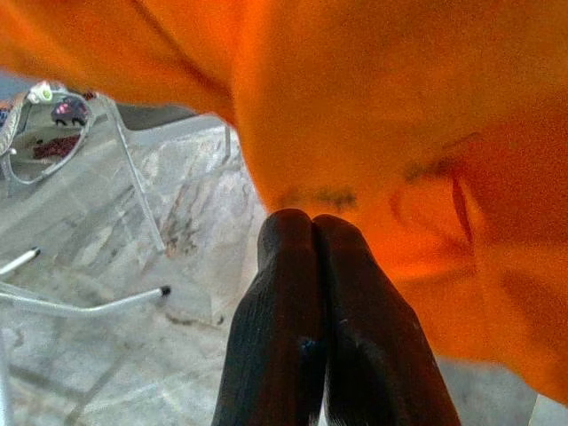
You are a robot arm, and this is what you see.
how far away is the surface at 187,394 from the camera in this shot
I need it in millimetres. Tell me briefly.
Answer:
The camera is separated from the surface at 187,394 by 809 mm.
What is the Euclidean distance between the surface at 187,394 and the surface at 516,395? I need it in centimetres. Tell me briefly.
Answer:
distance from the surface at 187,394 to the surface at 516,395 is roughly 74 cm
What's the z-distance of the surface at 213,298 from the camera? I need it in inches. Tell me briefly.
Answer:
Measured from the camera, the surface at 213,298 is 39 in away.
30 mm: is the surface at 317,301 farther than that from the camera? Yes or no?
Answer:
Yes
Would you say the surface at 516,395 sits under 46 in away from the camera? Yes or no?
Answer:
Yes
